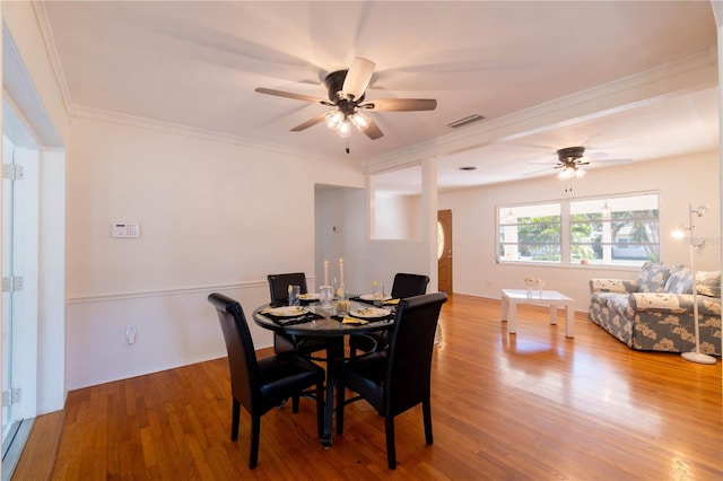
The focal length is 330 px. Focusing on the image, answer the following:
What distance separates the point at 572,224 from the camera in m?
6.13

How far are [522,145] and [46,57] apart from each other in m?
4.49

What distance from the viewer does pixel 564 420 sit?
7.85 feet

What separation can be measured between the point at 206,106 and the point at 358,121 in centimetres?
151

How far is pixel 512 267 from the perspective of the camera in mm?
6863

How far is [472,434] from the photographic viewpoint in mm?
2246

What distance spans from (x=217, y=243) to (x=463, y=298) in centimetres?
521

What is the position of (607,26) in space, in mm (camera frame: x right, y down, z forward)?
(1453, -1266, 1978)

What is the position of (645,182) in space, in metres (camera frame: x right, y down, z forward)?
(4.47, -0.91, 5.26)

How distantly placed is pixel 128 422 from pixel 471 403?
257 centimetres

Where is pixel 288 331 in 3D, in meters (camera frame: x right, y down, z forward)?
(-0.45, 0.57, 2.08)

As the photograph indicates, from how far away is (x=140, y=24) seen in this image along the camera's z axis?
75.8 inches

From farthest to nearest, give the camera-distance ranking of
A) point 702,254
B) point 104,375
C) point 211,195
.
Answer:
point 702,254 > point 211,195 > point 104,375

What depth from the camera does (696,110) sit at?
3.19m

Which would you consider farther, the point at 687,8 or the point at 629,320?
the point at 629,320

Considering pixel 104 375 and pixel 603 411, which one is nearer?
pixel 603 411

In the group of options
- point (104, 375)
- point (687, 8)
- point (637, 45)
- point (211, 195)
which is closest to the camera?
point (687, 8)

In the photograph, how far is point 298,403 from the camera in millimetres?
2643

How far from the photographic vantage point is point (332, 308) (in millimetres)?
2623

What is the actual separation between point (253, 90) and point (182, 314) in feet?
7.81

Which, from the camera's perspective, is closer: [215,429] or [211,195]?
[215,429]

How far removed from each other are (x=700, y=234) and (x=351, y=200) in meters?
5.00

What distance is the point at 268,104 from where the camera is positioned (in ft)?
9.71
